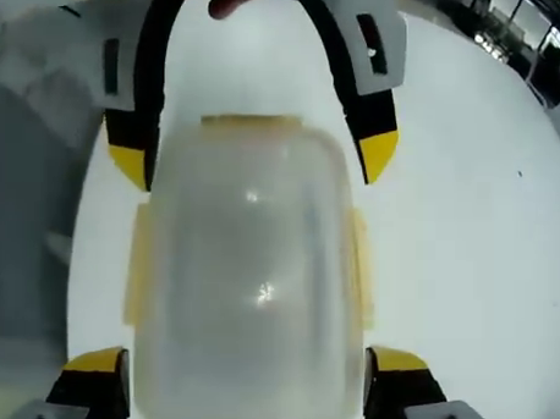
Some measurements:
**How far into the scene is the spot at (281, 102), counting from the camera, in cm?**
The depth is 25.7 centimeters.

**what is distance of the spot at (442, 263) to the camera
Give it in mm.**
Estimated at 206 millimeters.

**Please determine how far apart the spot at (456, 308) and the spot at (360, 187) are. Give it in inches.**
That's roughly 5.9 inches.

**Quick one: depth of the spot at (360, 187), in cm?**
Maybe 22.5 centimeters.

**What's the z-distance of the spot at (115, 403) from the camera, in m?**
About 0.053 meters.

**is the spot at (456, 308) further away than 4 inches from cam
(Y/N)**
Y

